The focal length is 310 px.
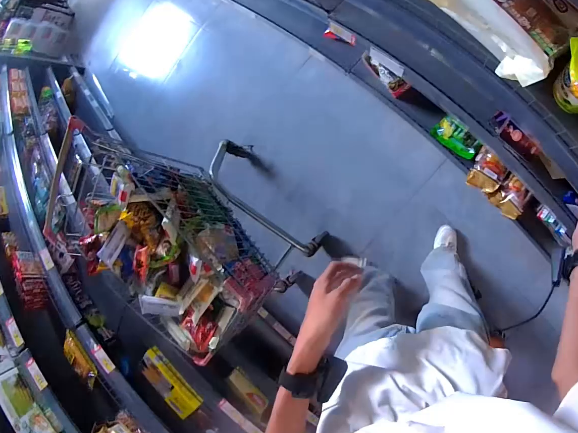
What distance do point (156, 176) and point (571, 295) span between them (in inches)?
41.44

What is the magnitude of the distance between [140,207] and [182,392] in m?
0.645

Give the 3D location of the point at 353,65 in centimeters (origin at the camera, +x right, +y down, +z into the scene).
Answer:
(23.0, -60.4, 110.2)

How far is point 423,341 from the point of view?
40.3 cm

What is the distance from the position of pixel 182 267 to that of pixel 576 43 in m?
0.961

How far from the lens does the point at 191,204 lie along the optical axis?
912 mm

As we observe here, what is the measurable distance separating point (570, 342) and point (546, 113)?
1.107 ft

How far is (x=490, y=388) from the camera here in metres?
0.293

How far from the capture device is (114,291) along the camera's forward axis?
39.66 inches

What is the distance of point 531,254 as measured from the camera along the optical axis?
0.871 metres

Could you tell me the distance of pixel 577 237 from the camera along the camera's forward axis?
36.1cm

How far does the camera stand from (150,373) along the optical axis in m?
0.956

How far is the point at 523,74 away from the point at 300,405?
1.763 ft

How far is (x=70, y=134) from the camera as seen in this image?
1.543 m

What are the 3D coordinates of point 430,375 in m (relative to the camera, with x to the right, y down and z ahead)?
(0.183, 0.216, 0.344)

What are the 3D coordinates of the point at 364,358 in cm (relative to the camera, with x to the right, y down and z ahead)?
(11.6, 23.3, 45.7)

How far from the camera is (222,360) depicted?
1.033 metres
